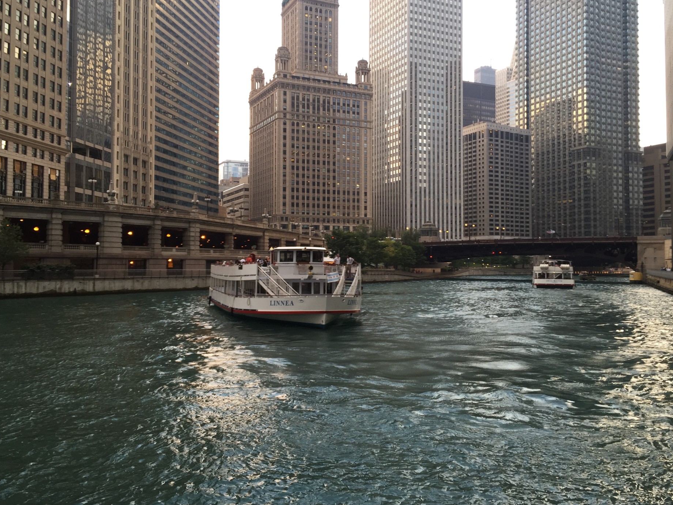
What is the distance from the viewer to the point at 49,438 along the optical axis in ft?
49.3

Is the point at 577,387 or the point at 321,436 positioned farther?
the point at 577,387

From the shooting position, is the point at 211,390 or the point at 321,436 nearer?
the point at 321,436

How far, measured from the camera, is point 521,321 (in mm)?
43971

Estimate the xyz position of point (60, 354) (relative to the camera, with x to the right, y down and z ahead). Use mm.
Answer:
(-14233, 5252, 27790)

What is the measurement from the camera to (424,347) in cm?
3034

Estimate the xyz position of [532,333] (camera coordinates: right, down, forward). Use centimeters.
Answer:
(1361, 561, 3675)

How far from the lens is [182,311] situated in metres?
48.8

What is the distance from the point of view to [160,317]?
4402 cm

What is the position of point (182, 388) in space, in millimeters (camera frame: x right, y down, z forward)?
(-6051, 5337, 21109)

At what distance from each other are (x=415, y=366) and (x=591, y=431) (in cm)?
1004

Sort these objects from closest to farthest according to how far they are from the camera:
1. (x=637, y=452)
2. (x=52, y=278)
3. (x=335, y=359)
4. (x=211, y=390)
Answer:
(x=637, y=452)
(x=211, y=390)
(x=335, y=359)
(x=52, y=278)

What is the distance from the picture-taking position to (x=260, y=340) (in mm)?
32981

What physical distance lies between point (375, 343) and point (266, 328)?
9.76m

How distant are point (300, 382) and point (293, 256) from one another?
20.1 m

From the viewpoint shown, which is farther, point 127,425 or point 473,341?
point 473,341

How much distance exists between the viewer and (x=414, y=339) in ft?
110

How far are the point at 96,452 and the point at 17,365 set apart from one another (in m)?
13.7

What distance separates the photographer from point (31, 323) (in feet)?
130

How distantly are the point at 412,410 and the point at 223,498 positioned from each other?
791 cm

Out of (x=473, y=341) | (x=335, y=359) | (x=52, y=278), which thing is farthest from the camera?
(x=52, y=278)

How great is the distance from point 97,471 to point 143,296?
5464 cm

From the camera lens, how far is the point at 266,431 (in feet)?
52.0
